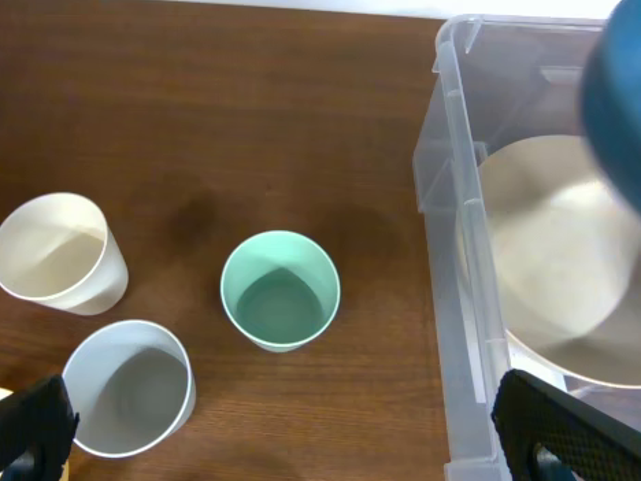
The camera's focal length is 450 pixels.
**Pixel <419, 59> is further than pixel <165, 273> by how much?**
12.6 cm.

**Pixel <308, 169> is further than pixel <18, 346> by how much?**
9.1 cm.

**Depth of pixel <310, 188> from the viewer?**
41.4 cm.

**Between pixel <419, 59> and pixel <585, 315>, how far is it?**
30.4 cm.

